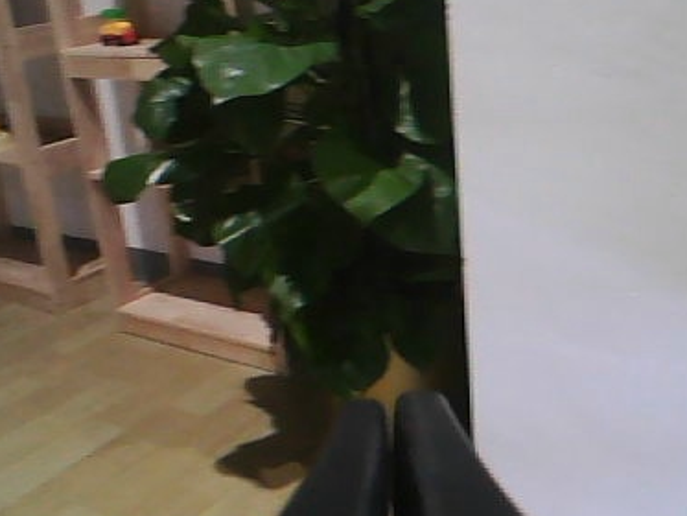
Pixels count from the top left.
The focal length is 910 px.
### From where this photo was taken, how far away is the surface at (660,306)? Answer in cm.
114.8 centimetres

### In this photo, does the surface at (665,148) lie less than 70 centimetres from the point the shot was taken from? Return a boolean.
false

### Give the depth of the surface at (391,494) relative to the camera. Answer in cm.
9.7 centimetres

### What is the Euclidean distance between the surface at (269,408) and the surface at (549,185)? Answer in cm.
131.0 centimetres

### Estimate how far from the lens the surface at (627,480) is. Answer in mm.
1264 millimetres

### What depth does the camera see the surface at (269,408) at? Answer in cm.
231.6 centimetres

